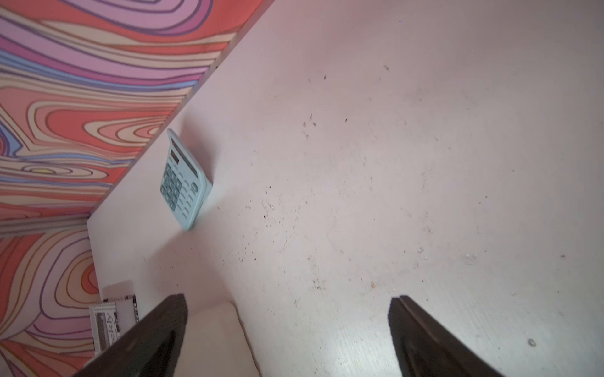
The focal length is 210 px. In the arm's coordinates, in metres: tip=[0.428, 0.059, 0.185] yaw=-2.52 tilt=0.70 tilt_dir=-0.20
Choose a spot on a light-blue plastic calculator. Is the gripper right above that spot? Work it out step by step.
Light-blue plastic calculator: pixel (185, 187)
Going straight down, the gripper lands at: (368, 239)
Error right in the image ≈ -0.311 m
Error up in the image ≈ 0.058 m
Image right, in the arm's axes = (cos(yaw), sin(yaw)) = (cos(-2.52), sin(-2.52)) = (-0.813, -0.582)
Image up, in the arm's axes = (-sin(yaw), cos(yaw)) = (0.582, -0.813)
Move = error right · image right + error up · image up = -0.311 · (-0.813, -0.582) + 0.058 · (0.582, -0.813) = (0.287, 0.134) m
New position = tip + move = (0.428, 0.059) + (0.287, 0.134) = (0.715, 0.193) m
Length of the move = √(0.287² + 0.134²) = 0.317 m
Lined up (within 0.02 m)? 0.317 ≥ 0.02, so no
